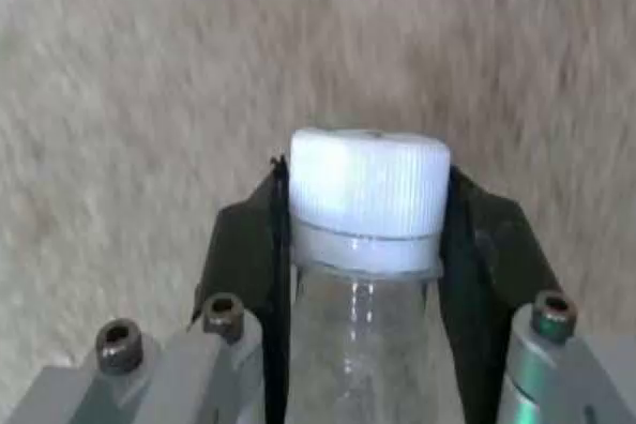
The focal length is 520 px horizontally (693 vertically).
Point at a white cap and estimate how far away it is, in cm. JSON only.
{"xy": [367, 188], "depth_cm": 11.1}
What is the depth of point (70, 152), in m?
0.150
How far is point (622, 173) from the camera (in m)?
0.122
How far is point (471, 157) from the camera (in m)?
0.129
